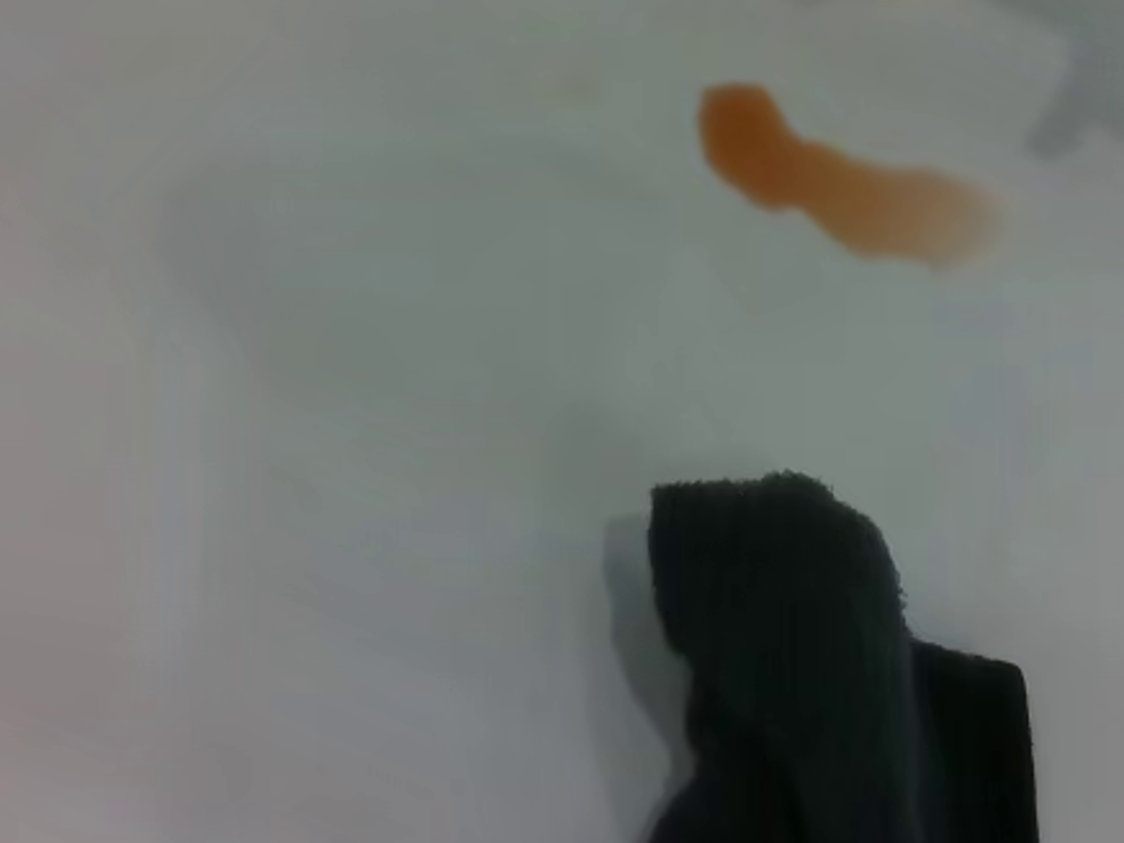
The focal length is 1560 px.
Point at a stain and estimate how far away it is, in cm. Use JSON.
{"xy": [832, 186], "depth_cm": 36.3}
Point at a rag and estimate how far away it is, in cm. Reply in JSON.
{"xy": [832, 736], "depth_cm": 25.9}
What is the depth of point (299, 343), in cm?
30.7
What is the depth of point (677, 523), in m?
0.278
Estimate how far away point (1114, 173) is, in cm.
38.7
